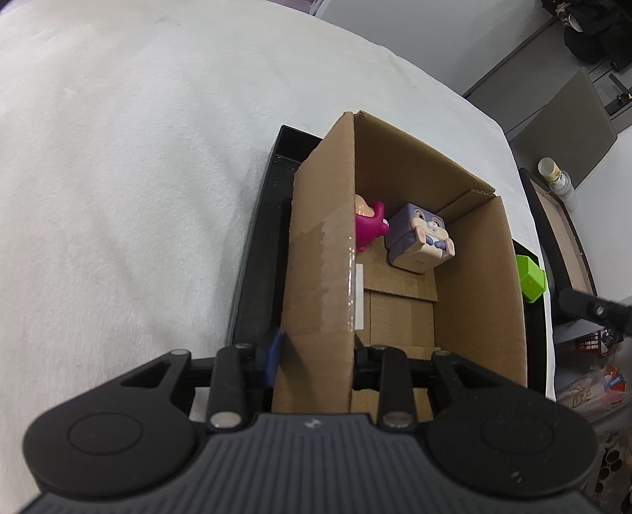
1. How far back from the lens is pixel (88, 323) (centimeters)? No need to be exact.
It's roughly 14 cm from the lens.
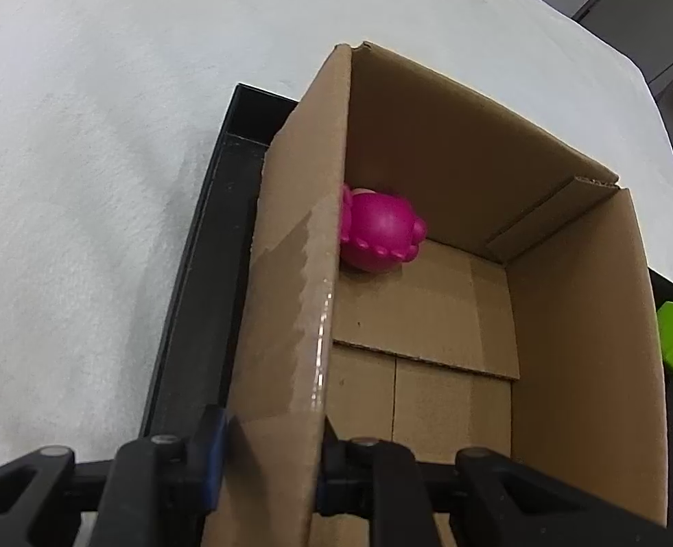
2. How far back from the lens is pixel (430, 390) (centimeters)? No need to be exact.
It's roughly 23 cm from the lens.
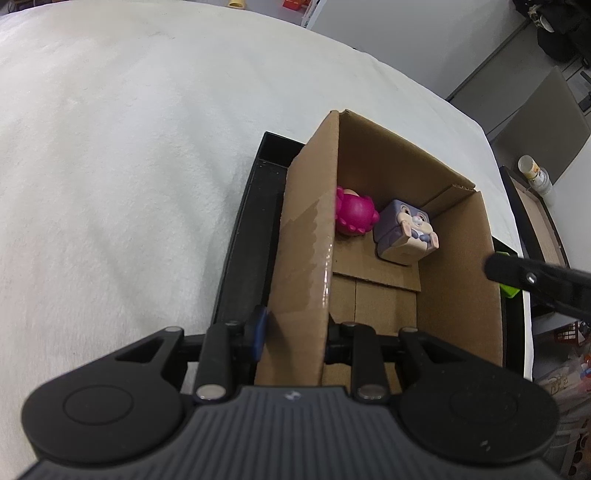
3. How far back from the lens is pixel (173, 240) (centimeters)? No need to be exact.
It's roughly 19 cm from the lens.
